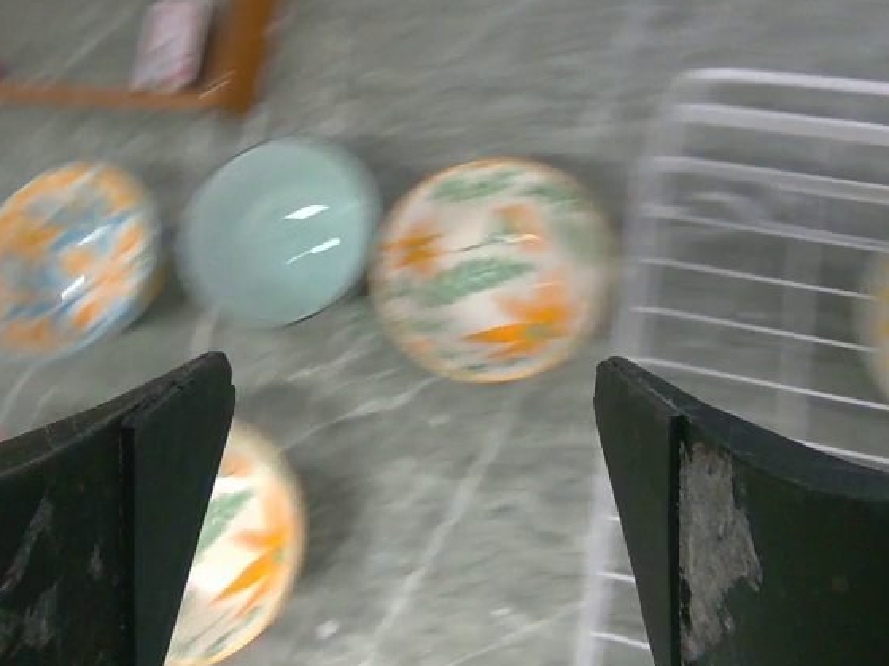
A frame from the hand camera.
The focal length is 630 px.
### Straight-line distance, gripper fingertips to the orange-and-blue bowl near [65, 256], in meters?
Estimated at 0.369 meters.

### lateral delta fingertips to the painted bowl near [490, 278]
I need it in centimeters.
Should be 3.5 centimeters to the right.

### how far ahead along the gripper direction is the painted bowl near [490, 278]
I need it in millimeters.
165 millimeters more.

